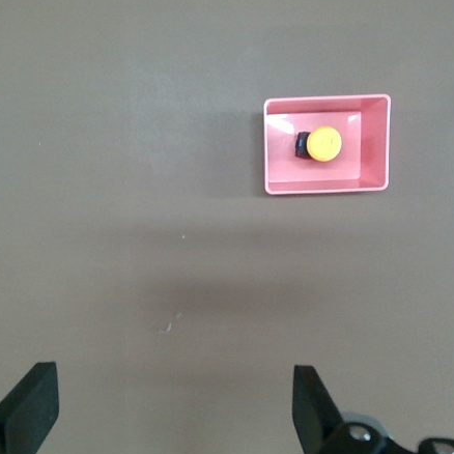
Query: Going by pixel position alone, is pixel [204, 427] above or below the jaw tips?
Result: below
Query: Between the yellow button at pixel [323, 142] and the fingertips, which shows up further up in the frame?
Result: the yellow button at pixel [323, 142]
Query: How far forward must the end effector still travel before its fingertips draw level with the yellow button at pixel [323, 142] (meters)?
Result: 0.301 m
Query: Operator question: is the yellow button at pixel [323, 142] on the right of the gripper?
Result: yes
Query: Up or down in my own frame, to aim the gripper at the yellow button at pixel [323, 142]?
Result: up
